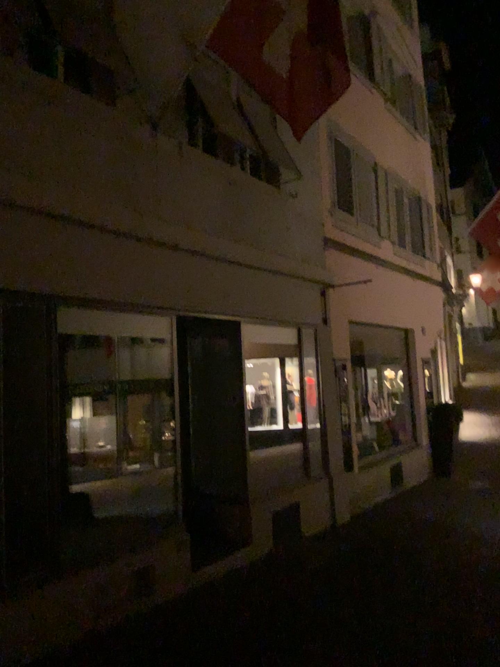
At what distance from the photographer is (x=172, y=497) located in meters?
4.67

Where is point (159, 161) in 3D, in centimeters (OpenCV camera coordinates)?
(-79, -145, 489)

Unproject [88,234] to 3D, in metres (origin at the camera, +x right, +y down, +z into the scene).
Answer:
(-1.19, -0.68, 4.12)

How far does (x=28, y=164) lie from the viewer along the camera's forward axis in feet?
12.1

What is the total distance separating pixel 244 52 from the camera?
429 centimetres

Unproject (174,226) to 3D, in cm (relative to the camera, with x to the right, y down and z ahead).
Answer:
(-66, -88, 489)

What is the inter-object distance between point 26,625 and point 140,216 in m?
3.03

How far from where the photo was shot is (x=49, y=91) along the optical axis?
3945 millimetres

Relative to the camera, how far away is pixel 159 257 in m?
4.73

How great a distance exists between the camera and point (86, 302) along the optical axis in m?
4.09

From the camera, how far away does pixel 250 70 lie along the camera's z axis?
428cm

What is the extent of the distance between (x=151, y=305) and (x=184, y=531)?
1.93 meters

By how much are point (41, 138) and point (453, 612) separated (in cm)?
461

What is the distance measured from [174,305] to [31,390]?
1566mm

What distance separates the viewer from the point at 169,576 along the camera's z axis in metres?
4.49

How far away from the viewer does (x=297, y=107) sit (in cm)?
390
